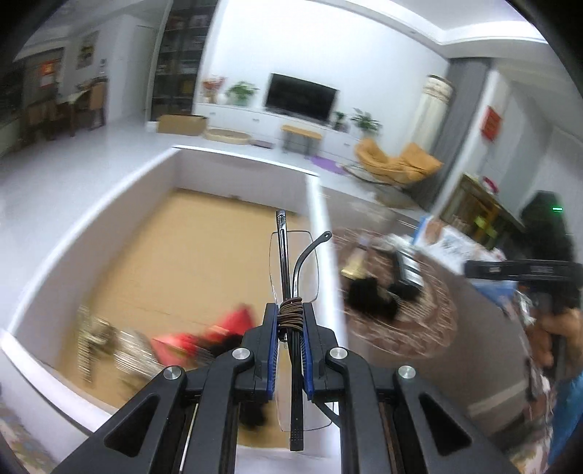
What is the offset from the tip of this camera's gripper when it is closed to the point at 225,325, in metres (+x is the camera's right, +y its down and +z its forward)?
(-0.067, 0.046, 0.101)

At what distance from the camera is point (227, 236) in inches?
15.23

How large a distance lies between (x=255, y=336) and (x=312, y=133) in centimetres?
275.8

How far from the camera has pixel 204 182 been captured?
457 millimetres

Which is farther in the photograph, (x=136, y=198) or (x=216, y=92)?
(x=216, y=92)

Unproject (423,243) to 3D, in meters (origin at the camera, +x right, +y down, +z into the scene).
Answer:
(0.157, -0.010, 0.222)

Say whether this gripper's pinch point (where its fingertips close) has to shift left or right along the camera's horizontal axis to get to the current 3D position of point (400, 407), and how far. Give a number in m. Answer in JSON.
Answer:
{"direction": "right", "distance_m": 0.036}

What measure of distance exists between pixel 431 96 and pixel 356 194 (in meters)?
1.84

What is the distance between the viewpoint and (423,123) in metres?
2.12

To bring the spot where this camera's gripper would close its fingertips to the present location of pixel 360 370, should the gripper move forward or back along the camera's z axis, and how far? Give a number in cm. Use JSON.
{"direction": "back", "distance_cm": 6.4}

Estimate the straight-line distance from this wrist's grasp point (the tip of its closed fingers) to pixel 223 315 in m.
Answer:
0.17

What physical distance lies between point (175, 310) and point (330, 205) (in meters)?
0.46

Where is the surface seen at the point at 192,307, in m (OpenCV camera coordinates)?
(-0.122, 0.072, 0.267)

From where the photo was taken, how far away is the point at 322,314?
0.672 feet

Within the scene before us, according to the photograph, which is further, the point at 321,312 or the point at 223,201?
the point at 223,201

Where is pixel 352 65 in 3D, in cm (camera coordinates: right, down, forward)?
(83.6, -236.6, 202.1)

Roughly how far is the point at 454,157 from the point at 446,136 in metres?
0.32

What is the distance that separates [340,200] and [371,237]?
0.17m

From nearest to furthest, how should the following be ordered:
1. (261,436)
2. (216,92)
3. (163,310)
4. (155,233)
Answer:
(261,436), (163,310), (155,233), (216,92)

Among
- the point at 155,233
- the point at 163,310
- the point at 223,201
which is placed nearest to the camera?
the point at 163,310

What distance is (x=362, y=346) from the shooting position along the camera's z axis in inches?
11.37

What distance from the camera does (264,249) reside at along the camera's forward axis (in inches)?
15.11

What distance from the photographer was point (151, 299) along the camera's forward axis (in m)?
0.25

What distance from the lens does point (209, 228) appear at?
1.271 ft

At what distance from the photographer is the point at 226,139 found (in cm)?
235.5

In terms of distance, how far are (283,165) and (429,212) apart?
2641mm

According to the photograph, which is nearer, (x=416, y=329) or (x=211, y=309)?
(x=211, y=309)
